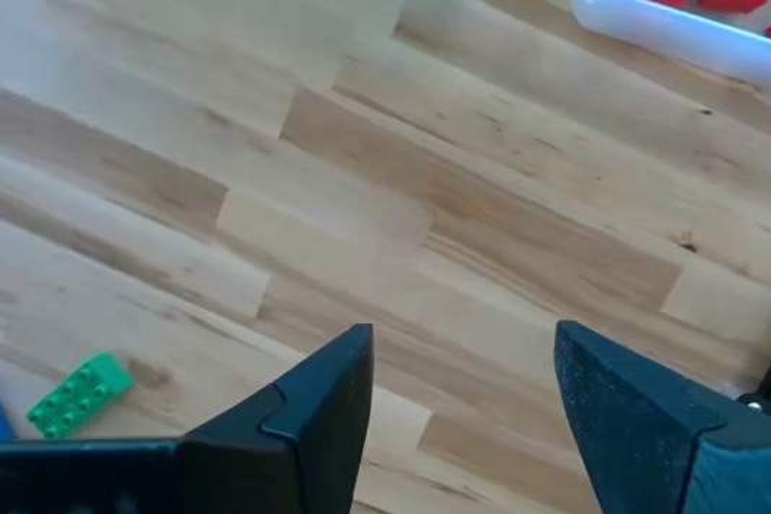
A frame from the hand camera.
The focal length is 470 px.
- Width of the green block greater than 23 mm? Yes or no?
- yes
- distance from camera to the green block? Reply in plain English.
- The green block sits 326 mm from the camera.
